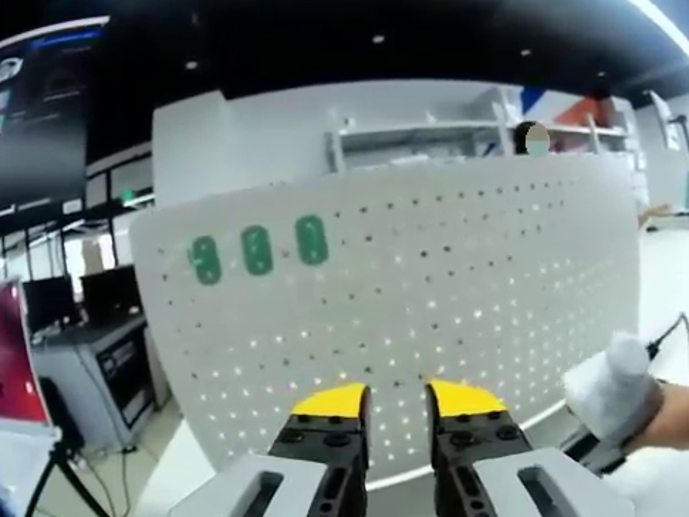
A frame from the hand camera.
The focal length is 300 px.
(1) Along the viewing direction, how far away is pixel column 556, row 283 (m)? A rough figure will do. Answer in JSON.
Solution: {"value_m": 0.31}
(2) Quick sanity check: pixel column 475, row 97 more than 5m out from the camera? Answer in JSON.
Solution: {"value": false}
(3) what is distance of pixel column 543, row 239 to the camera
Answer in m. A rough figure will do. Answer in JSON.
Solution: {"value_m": 0.30}
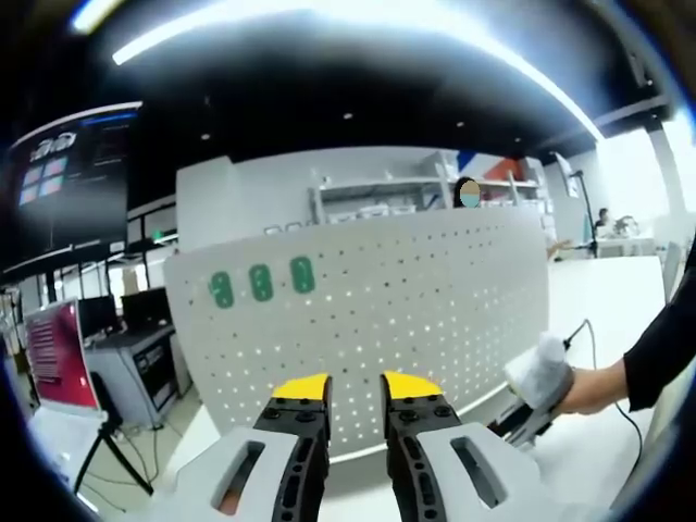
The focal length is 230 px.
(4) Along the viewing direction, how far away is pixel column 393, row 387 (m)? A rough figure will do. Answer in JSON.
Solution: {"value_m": 0.09}
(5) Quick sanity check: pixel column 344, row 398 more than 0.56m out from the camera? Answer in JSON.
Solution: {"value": false}
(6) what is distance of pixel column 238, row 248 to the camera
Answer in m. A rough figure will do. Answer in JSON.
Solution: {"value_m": 0.26}
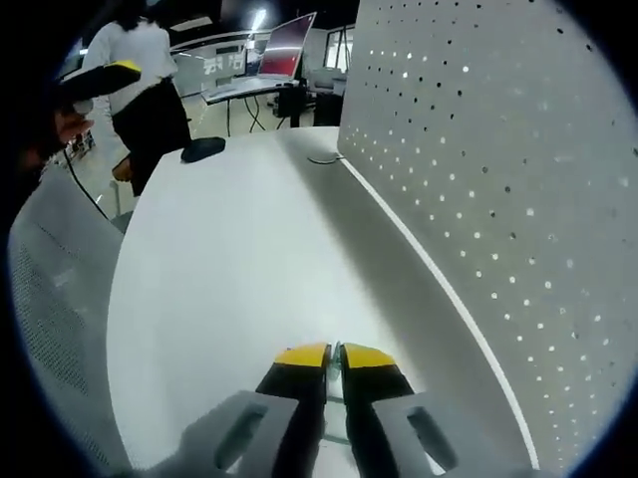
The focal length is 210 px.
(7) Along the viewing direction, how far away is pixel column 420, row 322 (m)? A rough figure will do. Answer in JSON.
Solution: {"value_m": 0.18}
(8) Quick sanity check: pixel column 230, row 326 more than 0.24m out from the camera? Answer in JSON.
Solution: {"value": false}
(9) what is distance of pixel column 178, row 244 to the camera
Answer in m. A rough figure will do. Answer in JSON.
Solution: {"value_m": 0.20}
